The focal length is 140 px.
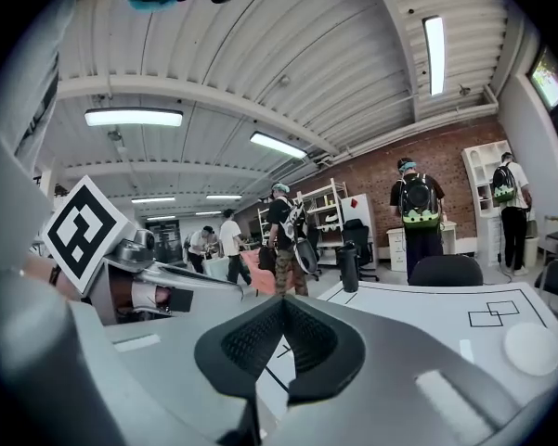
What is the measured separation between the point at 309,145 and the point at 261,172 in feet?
5.289

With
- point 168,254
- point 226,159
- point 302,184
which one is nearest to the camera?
point 226,159

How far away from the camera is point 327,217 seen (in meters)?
3.009

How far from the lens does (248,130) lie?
2.144 metres

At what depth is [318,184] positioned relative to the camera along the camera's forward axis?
372.7 centimetres

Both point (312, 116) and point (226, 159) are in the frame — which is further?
point (226, 159)

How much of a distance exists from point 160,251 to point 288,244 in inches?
231.68

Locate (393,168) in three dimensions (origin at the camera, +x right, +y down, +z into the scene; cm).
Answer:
(236.4, -115.3, 232.3)

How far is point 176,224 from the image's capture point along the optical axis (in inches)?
208.04

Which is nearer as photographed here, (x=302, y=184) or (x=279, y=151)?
(x=279, y=151)

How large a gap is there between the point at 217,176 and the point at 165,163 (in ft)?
4.946

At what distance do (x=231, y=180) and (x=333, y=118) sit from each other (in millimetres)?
3248

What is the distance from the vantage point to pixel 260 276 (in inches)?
73.20

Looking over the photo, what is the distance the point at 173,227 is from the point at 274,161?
16.402 ft

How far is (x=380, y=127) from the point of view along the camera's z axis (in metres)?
2.257

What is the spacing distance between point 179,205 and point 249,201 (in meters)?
2.834

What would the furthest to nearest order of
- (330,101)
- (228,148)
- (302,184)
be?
(302,184) > (228,148) > (330,101)

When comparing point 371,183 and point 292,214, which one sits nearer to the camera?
point 292,214

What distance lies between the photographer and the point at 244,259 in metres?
2.080

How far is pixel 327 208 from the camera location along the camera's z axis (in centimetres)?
291.8

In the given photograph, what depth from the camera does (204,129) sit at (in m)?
1.858

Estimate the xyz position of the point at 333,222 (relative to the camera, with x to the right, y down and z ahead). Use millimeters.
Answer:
(1208, -21, 2973)

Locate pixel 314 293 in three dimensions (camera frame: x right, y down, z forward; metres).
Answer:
(0.575, 1.162, 2.125)
